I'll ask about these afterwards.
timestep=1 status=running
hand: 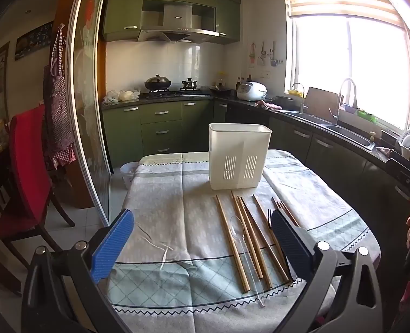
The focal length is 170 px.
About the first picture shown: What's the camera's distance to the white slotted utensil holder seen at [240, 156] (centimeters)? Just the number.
38

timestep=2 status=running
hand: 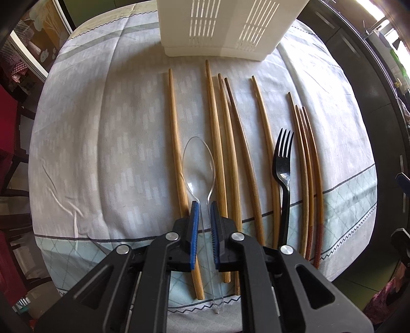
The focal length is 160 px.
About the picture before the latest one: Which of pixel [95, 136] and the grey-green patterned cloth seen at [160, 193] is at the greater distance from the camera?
pixel [95, 136]

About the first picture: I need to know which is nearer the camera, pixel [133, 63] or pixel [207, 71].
pixel [133, 63]

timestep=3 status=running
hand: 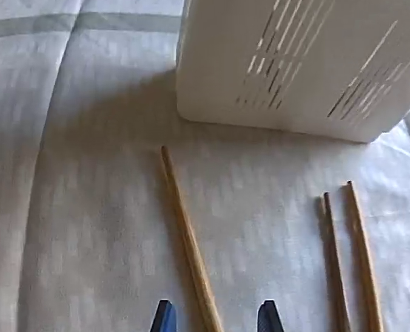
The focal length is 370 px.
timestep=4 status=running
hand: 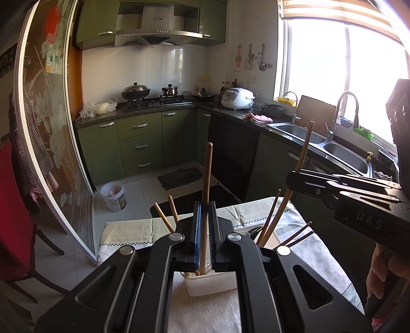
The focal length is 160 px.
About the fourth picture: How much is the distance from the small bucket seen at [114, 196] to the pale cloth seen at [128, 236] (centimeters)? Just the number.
102

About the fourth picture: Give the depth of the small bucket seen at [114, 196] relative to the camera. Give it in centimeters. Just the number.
120

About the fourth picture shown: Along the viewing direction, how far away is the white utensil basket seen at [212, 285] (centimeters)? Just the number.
19

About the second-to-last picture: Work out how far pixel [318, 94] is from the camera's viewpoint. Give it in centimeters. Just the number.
19

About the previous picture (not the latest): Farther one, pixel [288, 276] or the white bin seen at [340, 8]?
pixel [288, 276]

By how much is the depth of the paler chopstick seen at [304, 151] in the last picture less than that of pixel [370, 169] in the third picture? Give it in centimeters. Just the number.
7

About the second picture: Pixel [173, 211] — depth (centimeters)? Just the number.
13

